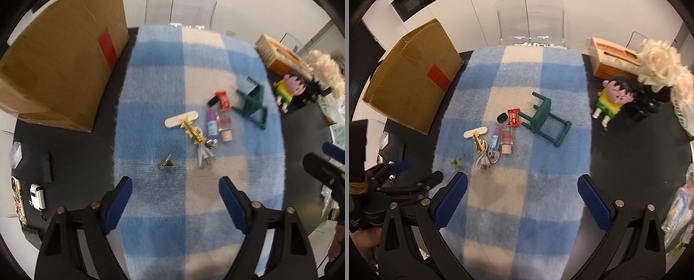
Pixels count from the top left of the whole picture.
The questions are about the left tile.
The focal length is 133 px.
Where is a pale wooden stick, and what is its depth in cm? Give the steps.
Position in the image: (172, 121)
Opposite edges: (164, 124), (198, 113)
Apparent size = √((198 - 164)² + (124 - 113)²) = 36 px
Actual size ≈ 6.5 cm
Depth = focal length × actual size / apparent size = 133 × 6.5 / 36 = 24.0 cm
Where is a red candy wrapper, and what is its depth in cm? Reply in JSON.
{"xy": [224, 101], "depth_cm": 24.2}
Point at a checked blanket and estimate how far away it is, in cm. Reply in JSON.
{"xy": [248, 53], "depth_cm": 30.1}
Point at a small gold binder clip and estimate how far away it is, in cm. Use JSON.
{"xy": [166, 164], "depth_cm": 21.8}
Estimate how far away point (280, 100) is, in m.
0.28
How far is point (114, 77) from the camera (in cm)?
24.1
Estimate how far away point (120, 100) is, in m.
0.23
